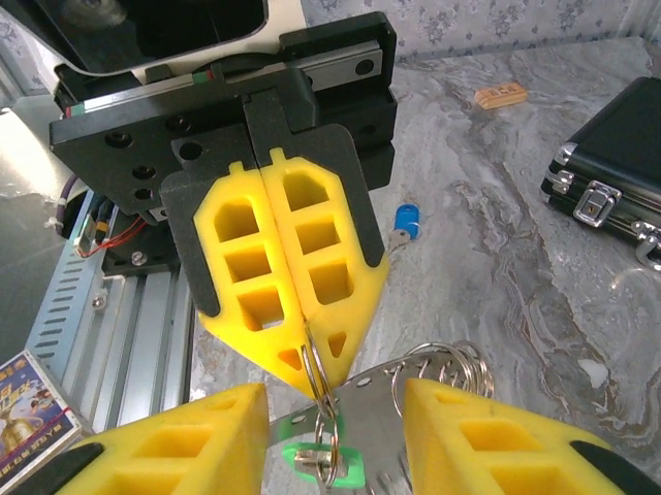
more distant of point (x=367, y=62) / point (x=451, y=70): point (x=451, y=70)
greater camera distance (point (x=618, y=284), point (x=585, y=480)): point (x=618, y=284)
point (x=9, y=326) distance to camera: 33.8 centimetres
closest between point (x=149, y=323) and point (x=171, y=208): point (x=171, y=208)
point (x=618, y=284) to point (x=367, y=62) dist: 32.6 centimetres
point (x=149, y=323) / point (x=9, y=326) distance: 12.0 centimetres
